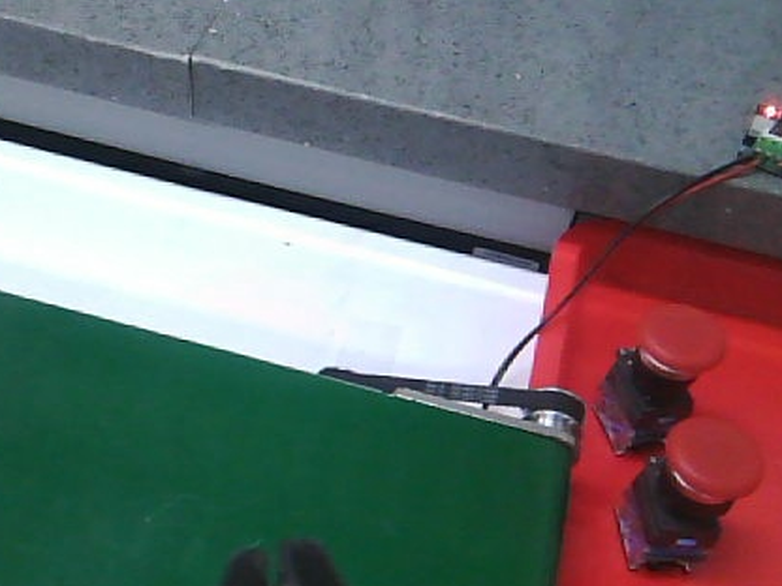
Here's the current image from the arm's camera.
Should the operator aim the camera further left or right to frame the red button at x=715, y=459 in the middle?
a. left
b. right
Answer:
b.
Say someone nudges the red button at x=715, y=459 straight toward the middle of the picture. Would it slide left or right?
a. left
b. right
Answer:
a.
